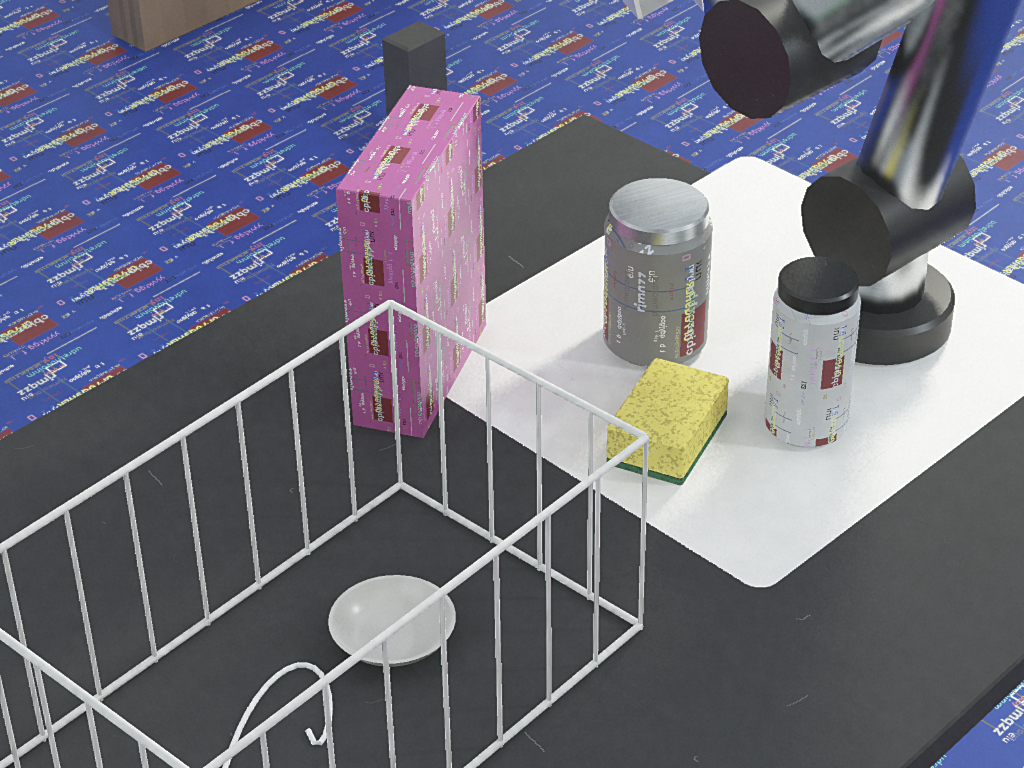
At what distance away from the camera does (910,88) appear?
160.2cm

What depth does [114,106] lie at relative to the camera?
3444mm

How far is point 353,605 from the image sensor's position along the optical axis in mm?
1517

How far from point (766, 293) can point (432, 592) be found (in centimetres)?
47.1

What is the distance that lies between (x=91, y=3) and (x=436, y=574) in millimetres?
2402

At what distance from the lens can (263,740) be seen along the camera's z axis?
121.0 cm

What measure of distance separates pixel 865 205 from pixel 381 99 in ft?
6.14

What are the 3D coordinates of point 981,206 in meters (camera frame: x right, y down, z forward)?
(0.691, -0.261, 3.177)

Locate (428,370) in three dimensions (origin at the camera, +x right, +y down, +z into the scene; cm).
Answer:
(-6.4, -1.0, 166.4)

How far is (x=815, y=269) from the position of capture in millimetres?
1611

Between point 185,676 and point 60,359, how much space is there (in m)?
1.50

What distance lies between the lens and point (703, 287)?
1719 millimetres

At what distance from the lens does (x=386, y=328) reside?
1.63 m

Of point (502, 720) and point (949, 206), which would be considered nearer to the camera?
point (502, 720)

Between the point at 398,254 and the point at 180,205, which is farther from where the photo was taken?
the point at 180,205

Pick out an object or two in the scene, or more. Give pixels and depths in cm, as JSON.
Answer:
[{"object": "box", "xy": [413, 254], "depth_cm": 157.7}]

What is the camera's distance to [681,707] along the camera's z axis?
4.763 ft
